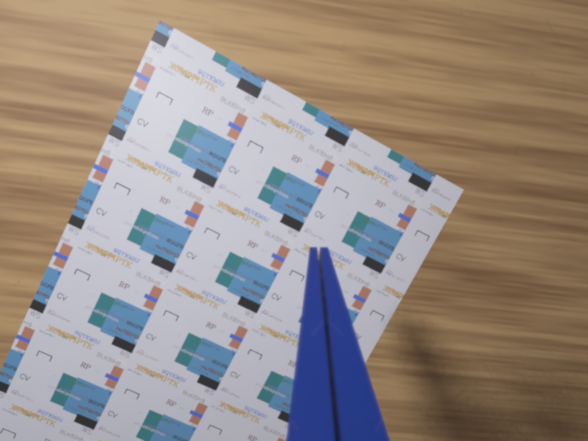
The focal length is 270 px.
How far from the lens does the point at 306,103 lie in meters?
0.166

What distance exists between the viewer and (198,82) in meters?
0.163

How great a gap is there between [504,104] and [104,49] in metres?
0.243

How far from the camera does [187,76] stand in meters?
0.162

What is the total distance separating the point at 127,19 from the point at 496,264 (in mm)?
272

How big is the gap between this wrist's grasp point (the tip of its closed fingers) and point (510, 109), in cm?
17.2

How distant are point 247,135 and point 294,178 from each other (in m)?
0.039

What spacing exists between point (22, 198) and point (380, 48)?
234mm

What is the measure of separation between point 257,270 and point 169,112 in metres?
0.110

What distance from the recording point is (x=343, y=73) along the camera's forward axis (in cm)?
16.6

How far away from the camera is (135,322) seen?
0.176 meters

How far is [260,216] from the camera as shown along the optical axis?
172 mm

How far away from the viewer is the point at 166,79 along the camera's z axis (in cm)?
16.2

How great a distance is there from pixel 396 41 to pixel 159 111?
0.148m

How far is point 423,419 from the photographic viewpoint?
192 mm

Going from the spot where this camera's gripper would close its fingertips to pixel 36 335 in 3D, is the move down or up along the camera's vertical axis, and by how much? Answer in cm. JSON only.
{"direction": "down", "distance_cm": 5.9}

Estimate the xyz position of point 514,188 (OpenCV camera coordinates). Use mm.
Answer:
(143, -21, 177)

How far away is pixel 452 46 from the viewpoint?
0.166 meters

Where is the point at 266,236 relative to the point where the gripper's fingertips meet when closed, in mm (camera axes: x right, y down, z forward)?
(-25, -4, 82)

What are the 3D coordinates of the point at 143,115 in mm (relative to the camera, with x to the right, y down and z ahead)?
(-90, -62, 163)

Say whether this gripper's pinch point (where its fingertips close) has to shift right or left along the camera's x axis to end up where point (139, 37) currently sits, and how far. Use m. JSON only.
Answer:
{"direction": "left", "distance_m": 0.097}

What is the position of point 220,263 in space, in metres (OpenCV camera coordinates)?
(-0.047, 0.027, 0.174)
